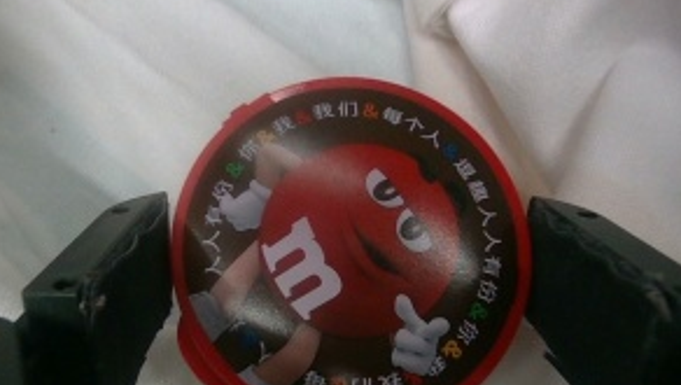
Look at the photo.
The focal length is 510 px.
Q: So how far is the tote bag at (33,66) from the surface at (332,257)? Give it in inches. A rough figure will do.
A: Just about 6 inches.
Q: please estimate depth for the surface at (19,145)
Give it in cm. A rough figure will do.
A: Somewhere near 16 centimeters.
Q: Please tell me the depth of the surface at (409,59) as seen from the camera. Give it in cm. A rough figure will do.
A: Looks like 19 centimeters.
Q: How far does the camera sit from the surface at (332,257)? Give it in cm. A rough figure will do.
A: It's 9 centimeters away.
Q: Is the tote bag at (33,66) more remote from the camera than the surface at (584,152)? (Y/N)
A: Y.
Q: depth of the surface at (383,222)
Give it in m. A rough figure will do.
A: I'd say 0.09 meters.
